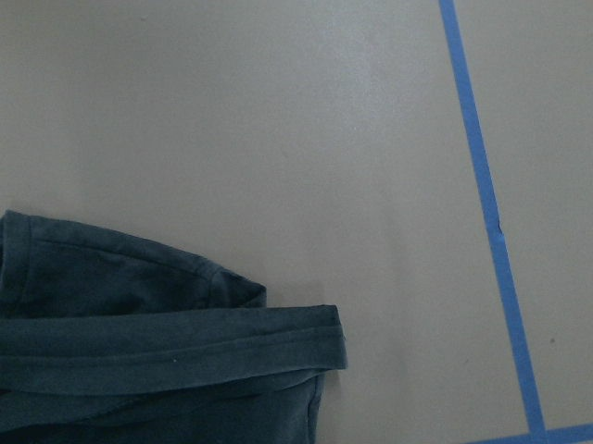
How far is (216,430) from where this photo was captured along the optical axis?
25.0cm

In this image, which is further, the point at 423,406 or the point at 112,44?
the point at 112,44

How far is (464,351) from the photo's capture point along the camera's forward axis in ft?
0.88

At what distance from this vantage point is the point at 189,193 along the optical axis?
0.949 feet

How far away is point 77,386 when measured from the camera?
0.809ft

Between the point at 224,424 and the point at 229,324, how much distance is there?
0.06 metres

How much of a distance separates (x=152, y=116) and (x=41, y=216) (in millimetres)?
101

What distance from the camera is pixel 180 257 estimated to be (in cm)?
27.9

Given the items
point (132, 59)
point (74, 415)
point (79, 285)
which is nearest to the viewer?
point (74, 415)

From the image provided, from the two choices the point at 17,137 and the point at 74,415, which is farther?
the point at 17,137

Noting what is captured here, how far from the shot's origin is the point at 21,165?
0.971ft

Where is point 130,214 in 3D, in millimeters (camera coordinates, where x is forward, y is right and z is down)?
(289, -113, -4)

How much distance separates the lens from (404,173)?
28.6 centimetres

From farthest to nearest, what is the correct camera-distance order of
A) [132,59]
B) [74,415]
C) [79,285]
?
1. [132,59]
2. [79,285]
3. [74,415]

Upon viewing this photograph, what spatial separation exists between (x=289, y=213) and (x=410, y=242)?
3.20 inches

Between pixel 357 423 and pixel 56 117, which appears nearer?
pixel 357 423

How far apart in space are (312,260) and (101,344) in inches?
5.36

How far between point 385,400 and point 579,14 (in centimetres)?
29.5

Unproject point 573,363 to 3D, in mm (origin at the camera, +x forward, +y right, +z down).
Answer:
(265, 171, 89)

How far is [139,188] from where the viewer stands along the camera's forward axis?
0.29 metres

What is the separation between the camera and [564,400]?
263mm

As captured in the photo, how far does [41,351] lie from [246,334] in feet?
0.40

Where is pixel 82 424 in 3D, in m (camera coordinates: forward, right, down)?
(0.252, -0.127, 0.120)
